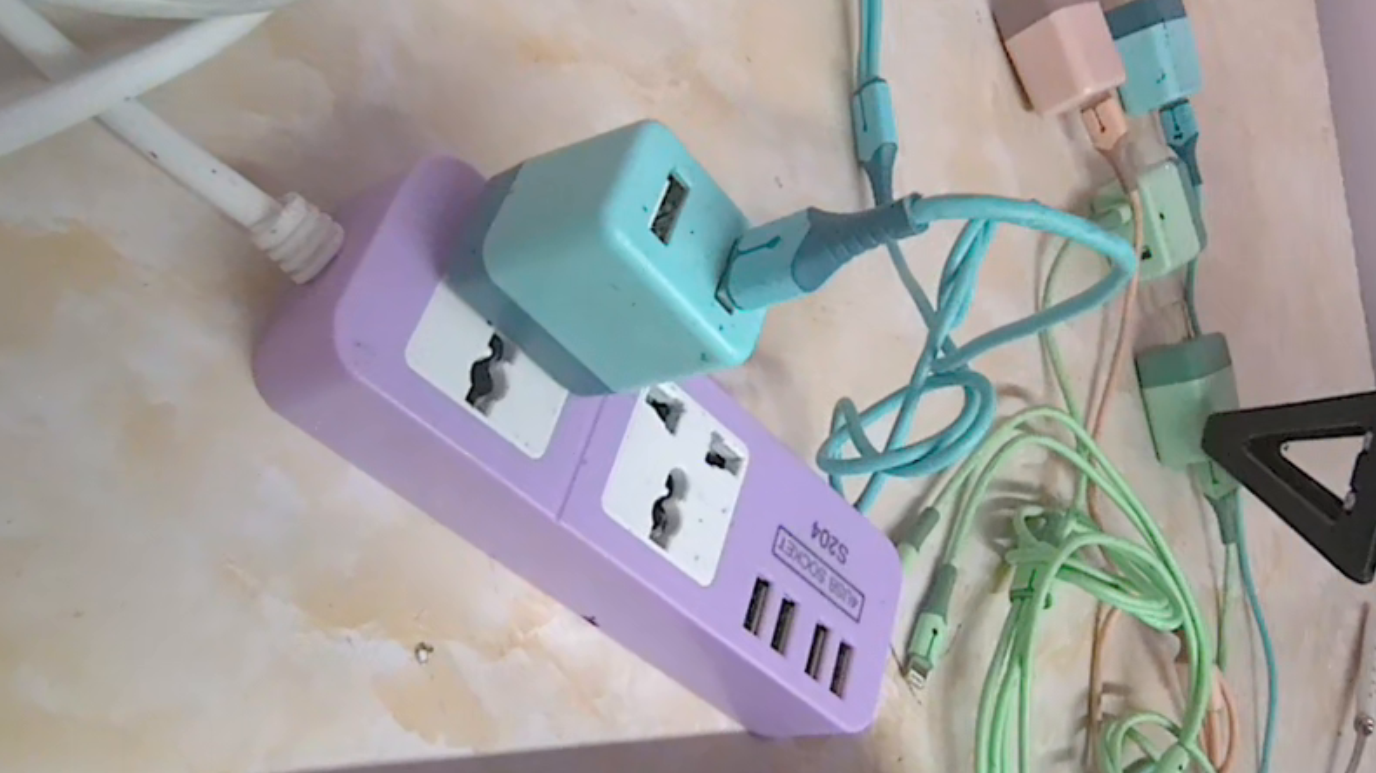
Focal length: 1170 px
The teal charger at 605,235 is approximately 2 inches in width.
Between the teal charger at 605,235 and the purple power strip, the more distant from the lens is the purple power strip.
